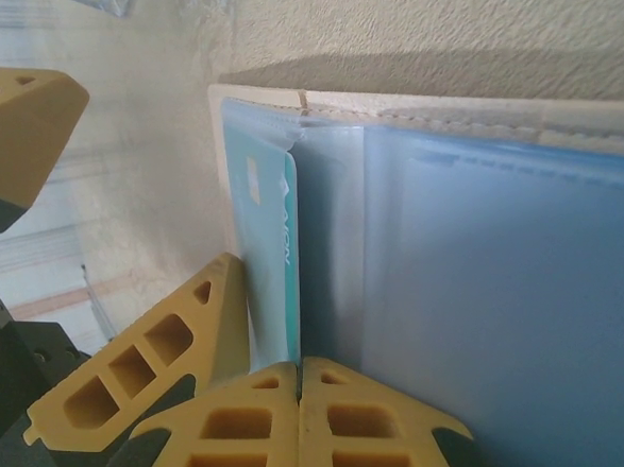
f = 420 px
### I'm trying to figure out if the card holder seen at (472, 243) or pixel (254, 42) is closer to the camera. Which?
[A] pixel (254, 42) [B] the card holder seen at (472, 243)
[B] the card holder seen at (472, 243)

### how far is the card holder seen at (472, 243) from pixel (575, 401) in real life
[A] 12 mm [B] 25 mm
[B] 25 mm

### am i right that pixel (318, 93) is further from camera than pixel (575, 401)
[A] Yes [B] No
[A] Yes

